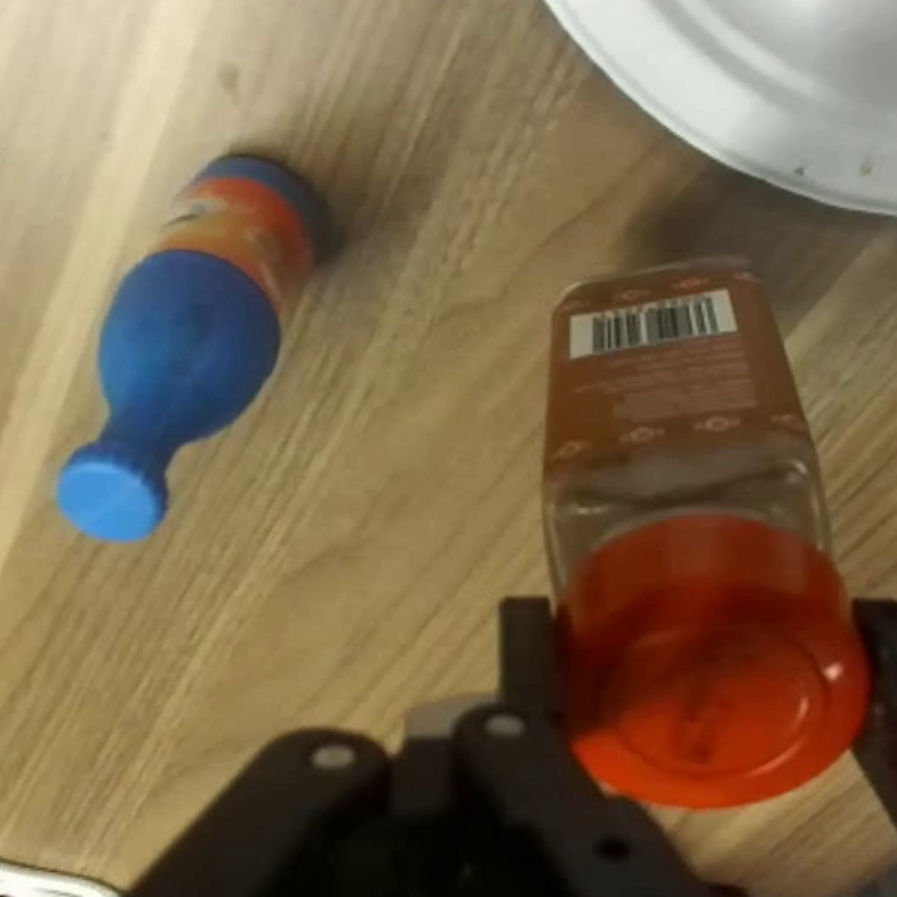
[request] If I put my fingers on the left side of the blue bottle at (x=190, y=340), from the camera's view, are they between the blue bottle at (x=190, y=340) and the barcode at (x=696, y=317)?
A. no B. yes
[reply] A
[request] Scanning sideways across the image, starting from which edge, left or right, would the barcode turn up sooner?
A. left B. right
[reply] B
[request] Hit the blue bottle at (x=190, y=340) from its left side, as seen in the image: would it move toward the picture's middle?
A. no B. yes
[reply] B
